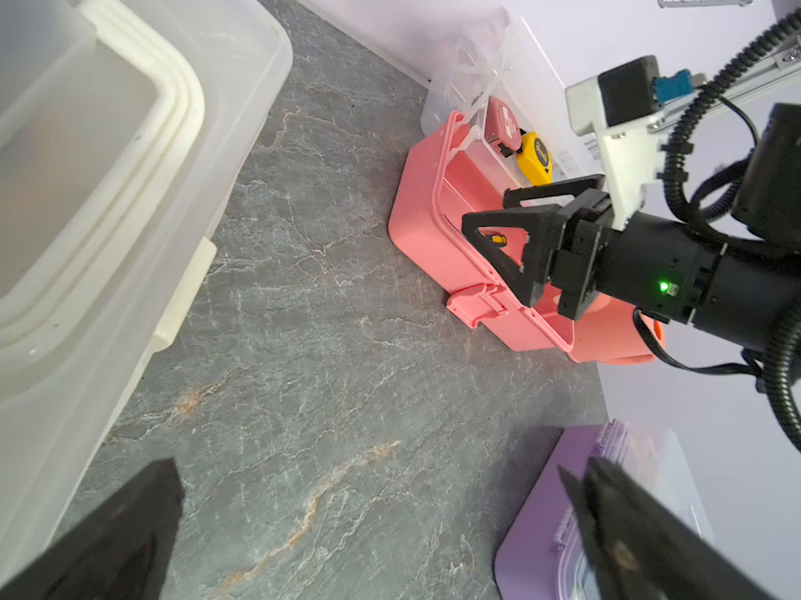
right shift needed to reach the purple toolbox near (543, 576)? yes
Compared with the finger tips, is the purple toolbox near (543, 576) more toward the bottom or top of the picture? The purple toolbox near (543, 576) is nearer the bottom of the picture than the finger tips.
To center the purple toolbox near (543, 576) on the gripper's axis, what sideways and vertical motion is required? Aligning the claw with the purple toolbox near (543, 576) in the tool frame takes 152 mm to the right and 304 mm down.
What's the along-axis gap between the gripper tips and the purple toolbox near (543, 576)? Measured along the approach axis, the fingertips are short of the purple toolbox near (543, 576) by 133 mm.
